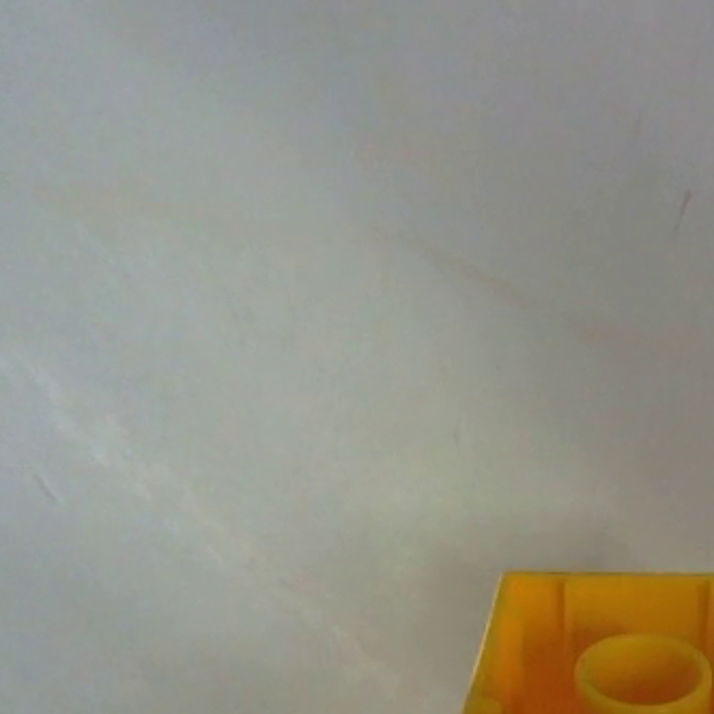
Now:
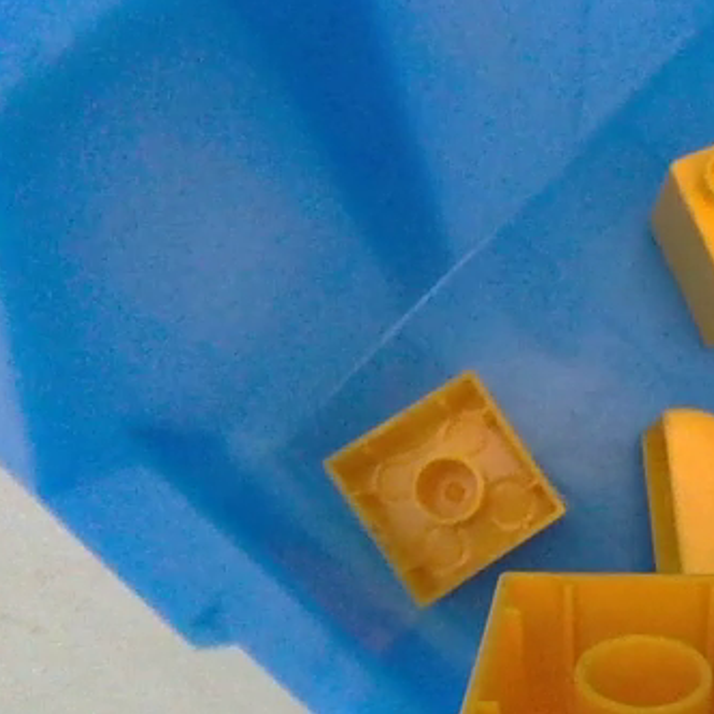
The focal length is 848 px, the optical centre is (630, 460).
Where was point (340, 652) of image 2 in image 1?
moved
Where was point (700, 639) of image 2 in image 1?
moved
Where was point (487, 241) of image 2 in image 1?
out of view
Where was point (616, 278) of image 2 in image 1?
out of view
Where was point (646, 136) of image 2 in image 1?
out of view
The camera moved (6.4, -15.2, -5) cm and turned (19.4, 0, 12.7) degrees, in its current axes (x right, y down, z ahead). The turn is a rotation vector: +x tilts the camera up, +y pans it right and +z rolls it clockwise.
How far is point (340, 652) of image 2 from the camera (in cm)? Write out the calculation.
Match in image 1: it moved, so can't triangulate
Estimated depth ≈ 11.9 cm
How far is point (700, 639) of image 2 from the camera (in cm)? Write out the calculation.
Match in image 1: it moved, so can't triangulate
Estimated depth ≈ 9.4 cm
